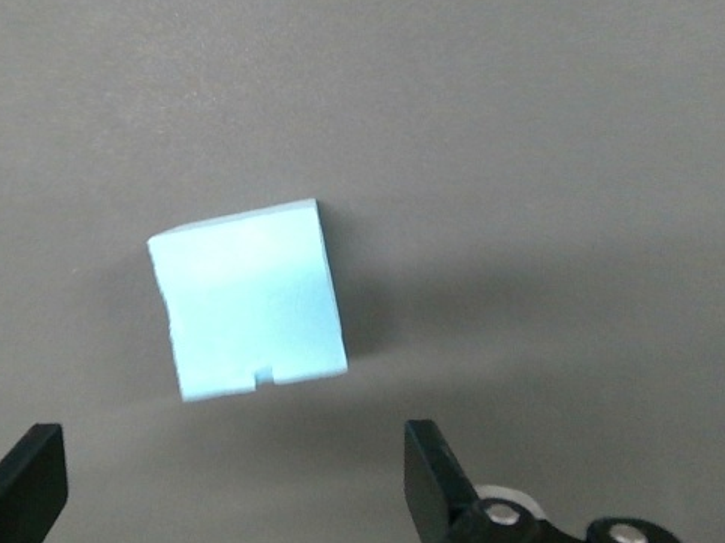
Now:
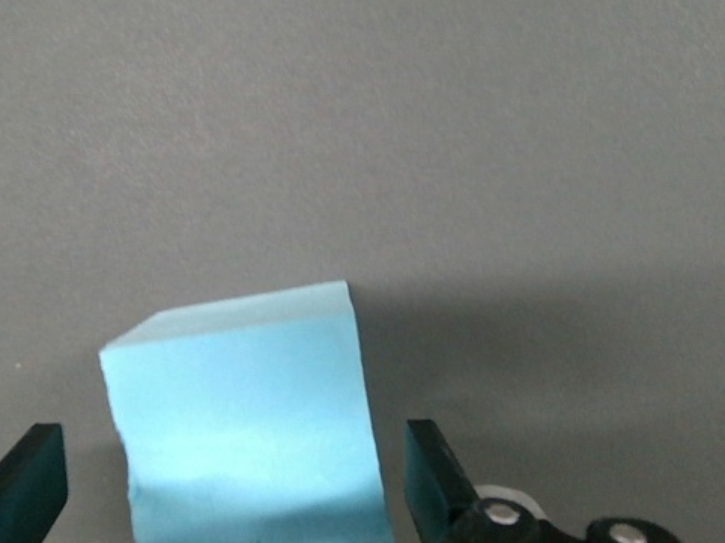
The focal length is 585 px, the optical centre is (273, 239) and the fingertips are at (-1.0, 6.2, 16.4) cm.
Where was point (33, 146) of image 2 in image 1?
[79, 105]
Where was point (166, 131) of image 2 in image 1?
[178, 91]
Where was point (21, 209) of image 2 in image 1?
[72, 154]
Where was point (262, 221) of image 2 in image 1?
[252, 157]
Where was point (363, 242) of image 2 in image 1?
[327, 170]
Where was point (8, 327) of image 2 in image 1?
[65, 242]
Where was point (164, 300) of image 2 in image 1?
[182, 217]
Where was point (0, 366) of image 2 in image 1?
[61, 272]
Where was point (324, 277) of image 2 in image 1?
[299, 197]
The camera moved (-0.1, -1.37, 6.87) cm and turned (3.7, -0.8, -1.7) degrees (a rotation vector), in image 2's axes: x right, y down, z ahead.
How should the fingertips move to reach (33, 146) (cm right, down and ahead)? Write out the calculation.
In image 1: (79, 105)
Lens distortion: small
With the camera's turn undone = (79, 105) rotated by (-3.7, 0.8, 1.7) degrees = (94, 139)
Disparity in x = 94 − 33 = 61 px
Pixels from centre = 94 − 273 = -179 px
Depth = (focal length × move right − pixels from centre × move ahead) / disparity = (585 × (-0.1) − (-179) × 6.87) / 61 = (-58.5 − (-1229.73)) / 61 = 1171.23 / 61 = 19.2 cm
Right of the camera = (x − centre x) × depth / focal length = (33 − 273) × 19.2 / 585 = -7.9 cm
Down from the camera = (y − centre y) × depth / focal length = (146 − 239) × 19.2 / 585 = -3.1 cm
Offset = (right, down, depth) − fingertips = (-7.9, -3.1, 19.2) − (-1.0, 6.2, 16.4) = (-6.9, -9.3, 2.8) cm
Would closing now pinch that exact spot? no
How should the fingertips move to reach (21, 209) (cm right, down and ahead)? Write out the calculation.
In image 1: (72, 154)
Lens distortion: small
With the camera's turn undone = (72, 154) rotated by (-3.7, 0.8, 1.7) degrees = (85, 187)
Disparity in x = 85 − 21 = 64 px
Pixels from centre = 85 − 273 = -188 px
Depth = (focal length × move right − pixels from centre × move ahead) / disparity = (585 × (-0.1) − (-188) × 6.87) / 64 = (-58.5 − (-1291.56)) / 64 = 1233.06 / 64 = 19.3 cm
Right of the camera = (x − centre x) × depth / focal length = (21 − 273) × 19.3 / 585 = -8.3 cm
Down from the camera = (y − centre y) × depth / focal length = (209 − 239) × 19.3 / 585 = -1.0 cm
Offset = (right, down, depth) − fingertips = (-8.3, -1.0, 19.3) − (-1.0, 6.2, 16.4) = (-7.3, -7.2, 2.9) cm
Would closing now pinch that exact spot? no
